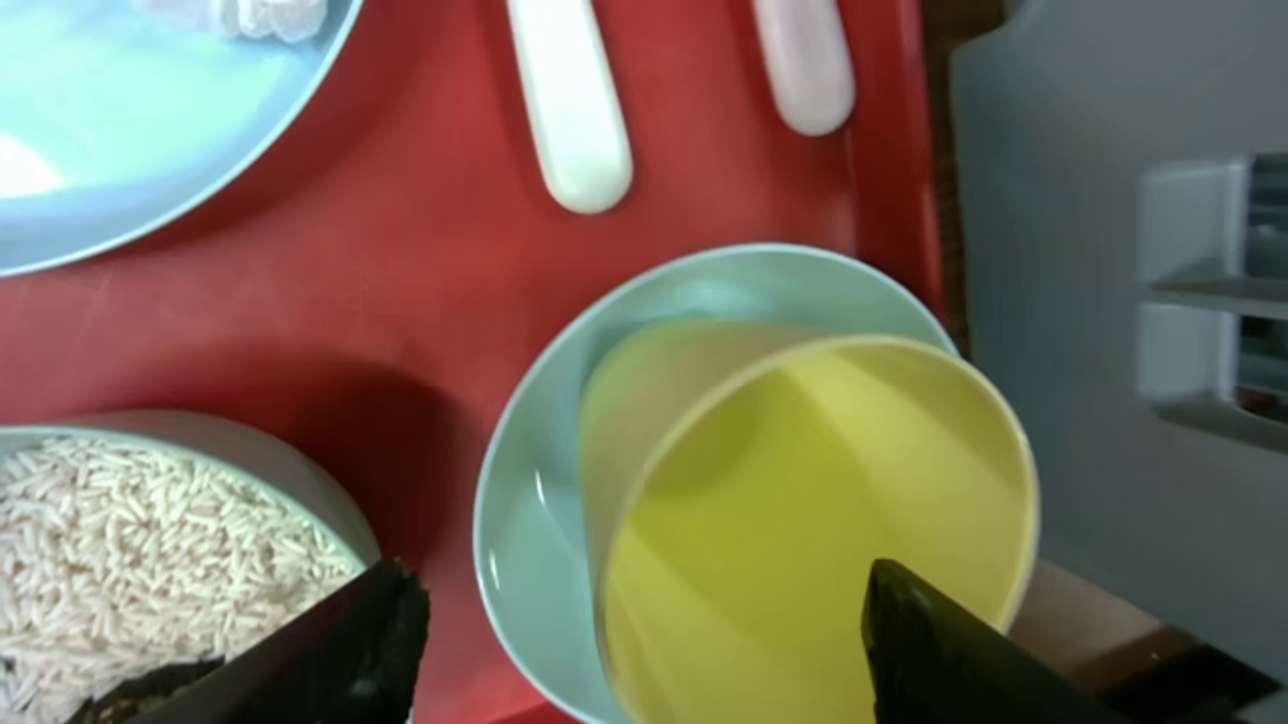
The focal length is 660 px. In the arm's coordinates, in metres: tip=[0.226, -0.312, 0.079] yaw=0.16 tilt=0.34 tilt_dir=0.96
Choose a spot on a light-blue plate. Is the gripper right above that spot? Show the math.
Light-blue plate: pixel (145, 107)
Spot straight below the gripper: (572, 440)
Gap right in the image ~ -0.087 m
Gap up in the image ~ 0.076 m
Image right, in the arm's axes = (cos(yaw), sin(yaw)) = (cos(0.16), sin(0.16)) = (0.987, 0.159)
Image up, in the arm's axes = (-sin(yaw), cos(yaw)) = (-0.159, 0.987)
Move = gap right * image right + gap up * image up = -0.087 * (0.987, 0.159) + 0.076 * (-0.159, 0.987) = (-0.098, 0.061) m
Goal = tip + move = (0.226, -0.312) + (-0.098, 0.061) = (0.128, -0.251) m
Length of the move = sqrt((-0.098)**2 + 0.061**2) = 0.115 m
Lined up (within 0.02 m)? 0.115 >= 0.02, so no
